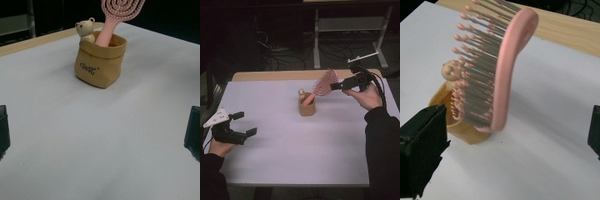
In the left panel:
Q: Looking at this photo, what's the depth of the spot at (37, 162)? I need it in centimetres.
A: roughly 19.6 centimetres
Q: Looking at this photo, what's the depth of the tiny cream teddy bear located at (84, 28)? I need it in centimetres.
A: roughly 28.1 centimetres
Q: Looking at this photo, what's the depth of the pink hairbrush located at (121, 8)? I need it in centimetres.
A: roughly 31.6 centimetres
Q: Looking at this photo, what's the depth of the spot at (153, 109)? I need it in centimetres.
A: roughly 30.2 centimetres
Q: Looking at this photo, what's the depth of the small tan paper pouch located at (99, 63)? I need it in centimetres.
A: roughly 29.3 centimetres
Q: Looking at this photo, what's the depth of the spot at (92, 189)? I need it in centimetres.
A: roughly 18.4 centimetres
